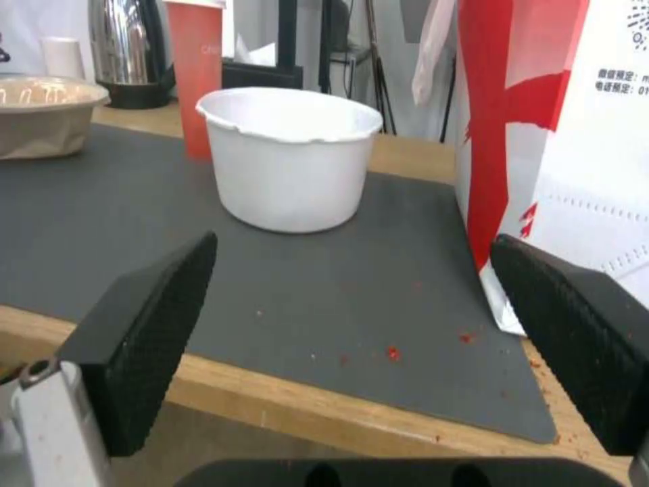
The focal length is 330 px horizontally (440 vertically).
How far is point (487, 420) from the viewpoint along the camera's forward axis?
0.211 meters

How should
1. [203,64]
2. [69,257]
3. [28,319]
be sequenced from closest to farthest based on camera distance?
[28,319] < [69,257] < [203,64]

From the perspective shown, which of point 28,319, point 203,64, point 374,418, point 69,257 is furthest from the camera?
point 203,64

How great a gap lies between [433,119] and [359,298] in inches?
113.00

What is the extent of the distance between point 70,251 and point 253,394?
0.226 metres

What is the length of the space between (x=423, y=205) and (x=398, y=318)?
232mm

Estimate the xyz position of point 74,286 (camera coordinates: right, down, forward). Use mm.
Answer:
(-210, 29, 273)

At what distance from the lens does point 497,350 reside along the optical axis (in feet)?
0.865

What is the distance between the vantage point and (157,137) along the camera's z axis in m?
0.606

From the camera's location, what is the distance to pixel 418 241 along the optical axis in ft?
1.296

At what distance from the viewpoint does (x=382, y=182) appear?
0.542 metres

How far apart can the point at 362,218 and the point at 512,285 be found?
0.323m

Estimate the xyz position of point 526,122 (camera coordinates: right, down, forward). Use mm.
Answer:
(153, -68, 249)

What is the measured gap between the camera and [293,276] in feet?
1.033

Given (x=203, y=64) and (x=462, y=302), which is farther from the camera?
(x=203, y=64)

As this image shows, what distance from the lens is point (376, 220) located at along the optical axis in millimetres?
431

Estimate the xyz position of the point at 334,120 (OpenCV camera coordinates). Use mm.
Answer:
(14, -137, 503)

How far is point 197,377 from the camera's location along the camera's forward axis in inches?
8.78

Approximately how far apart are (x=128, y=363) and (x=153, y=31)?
2.845 feet

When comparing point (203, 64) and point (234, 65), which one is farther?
point (234, 65)

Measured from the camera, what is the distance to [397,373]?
9.34 inches

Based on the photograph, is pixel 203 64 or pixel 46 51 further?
pixel 46 51

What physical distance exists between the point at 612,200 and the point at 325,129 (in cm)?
36.1
